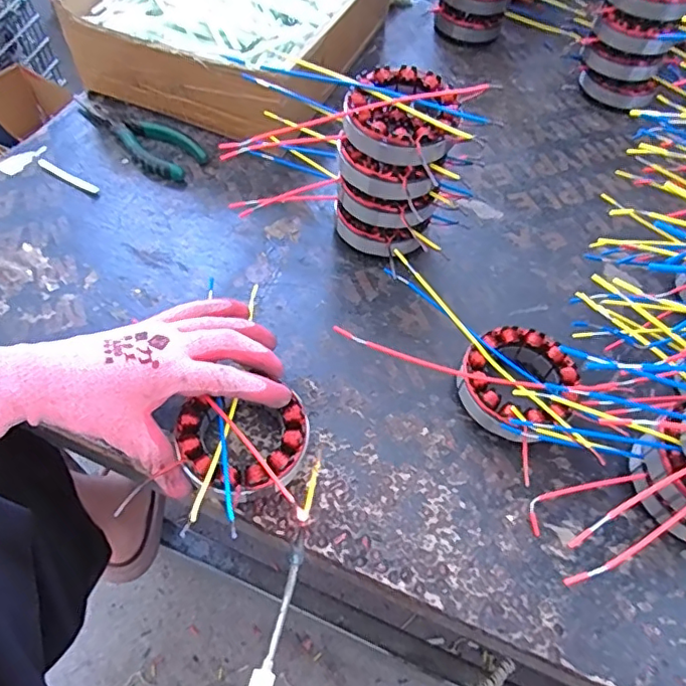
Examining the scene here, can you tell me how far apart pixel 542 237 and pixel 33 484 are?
508 millimetres

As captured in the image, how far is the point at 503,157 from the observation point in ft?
1.960

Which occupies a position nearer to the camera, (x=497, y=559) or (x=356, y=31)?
(x=497, y=559)

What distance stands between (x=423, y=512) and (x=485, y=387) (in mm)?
99

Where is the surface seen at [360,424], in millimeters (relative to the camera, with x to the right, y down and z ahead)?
(13, 60, 415)

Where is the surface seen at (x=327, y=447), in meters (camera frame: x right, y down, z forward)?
(-0.011, 0.074, 0.402)

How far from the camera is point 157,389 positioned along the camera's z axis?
13.51 inches

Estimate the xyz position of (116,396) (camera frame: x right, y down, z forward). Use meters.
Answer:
(-0.135, 0.032, 0.335)

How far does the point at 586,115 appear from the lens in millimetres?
650

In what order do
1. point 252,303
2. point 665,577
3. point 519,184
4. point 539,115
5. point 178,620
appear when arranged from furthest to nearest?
point 178,620 → point 539,115 → point 519,184 → point 252,303 → point 665,577

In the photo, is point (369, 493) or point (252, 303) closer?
point (369, 493)

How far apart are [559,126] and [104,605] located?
894mm

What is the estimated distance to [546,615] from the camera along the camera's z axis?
1.148ft

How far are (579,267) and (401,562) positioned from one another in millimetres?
317

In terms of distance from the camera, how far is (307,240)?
510mm

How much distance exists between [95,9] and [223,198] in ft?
0.762

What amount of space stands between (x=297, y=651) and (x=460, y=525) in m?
0.564

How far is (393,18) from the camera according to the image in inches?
29.36

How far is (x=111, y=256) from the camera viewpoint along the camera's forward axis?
0.480 m

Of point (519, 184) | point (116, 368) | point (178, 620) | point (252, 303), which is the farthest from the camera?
point (178, 620)

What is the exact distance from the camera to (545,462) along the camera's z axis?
1.339ft

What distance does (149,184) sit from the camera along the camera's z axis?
0.530 metres
